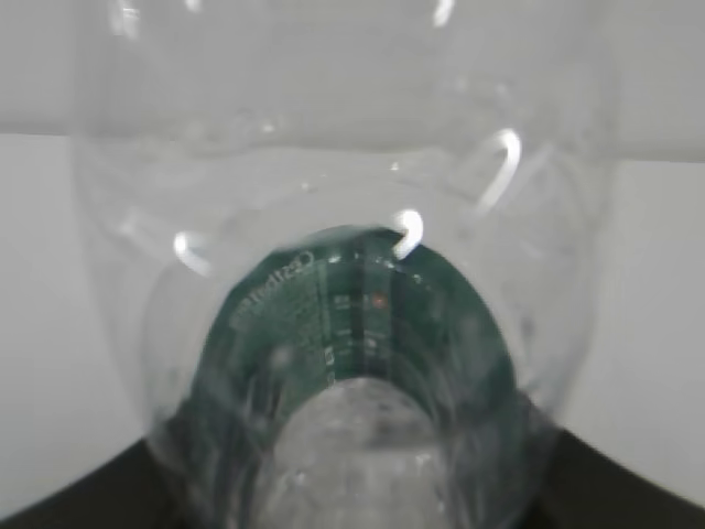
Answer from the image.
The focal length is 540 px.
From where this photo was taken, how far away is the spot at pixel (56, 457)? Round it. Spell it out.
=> Nineteen centimetres.
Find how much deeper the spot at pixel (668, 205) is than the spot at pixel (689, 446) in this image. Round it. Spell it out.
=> Fourteen centimetres.
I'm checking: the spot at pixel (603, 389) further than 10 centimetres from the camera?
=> Yep.
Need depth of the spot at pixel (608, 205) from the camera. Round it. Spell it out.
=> Thirty-three centimetres.
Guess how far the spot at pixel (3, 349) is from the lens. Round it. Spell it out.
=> Twenty-three centimetres.
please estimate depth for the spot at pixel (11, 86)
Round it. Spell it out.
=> Forty centimetres.
